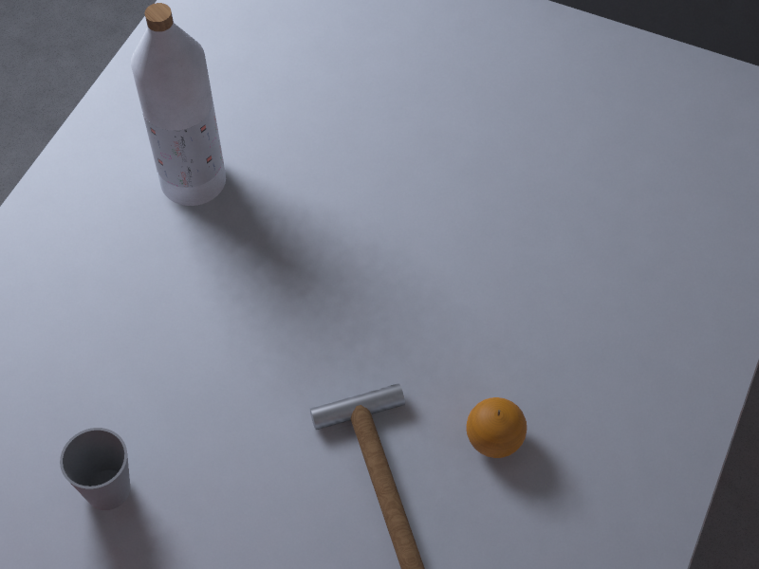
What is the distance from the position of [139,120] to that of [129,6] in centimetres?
132.5

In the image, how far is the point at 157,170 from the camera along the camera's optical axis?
1675 millimetres

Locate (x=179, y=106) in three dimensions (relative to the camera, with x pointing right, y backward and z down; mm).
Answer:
(-238, -1532, -212)

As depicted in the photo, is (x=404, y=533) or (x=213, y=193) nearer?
(x=404, y=533)

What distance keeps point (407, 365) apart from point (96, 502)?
400 mm

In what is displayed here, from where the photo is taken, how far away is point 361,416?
4.917ft

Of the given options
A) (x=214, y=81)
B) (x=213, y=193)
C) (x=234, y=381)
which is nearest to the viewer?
(x=234, y=381)

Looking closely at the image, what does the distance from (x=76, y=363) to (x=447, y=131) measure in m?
0.588

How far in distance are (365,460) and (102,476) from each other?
30.4 centimetres

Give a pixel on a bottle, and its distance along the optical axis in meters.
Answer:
(178, 110), 1.537 meters

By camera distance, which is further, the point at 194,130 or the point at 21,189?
the point at 21,189

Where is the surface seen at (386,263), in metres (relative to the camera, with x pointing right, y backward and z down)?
(0.009, -1.645, -0.027)

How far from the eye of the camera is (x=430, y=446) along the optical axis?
1.506 metres

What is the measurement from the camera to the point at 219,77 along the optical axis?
1.818m

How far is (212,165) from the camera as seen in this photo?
1.653 m

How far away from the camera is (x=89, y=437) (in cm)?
143.4

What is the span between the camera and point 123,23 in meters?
2.976

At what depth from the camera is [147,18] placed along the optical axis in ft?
4.769
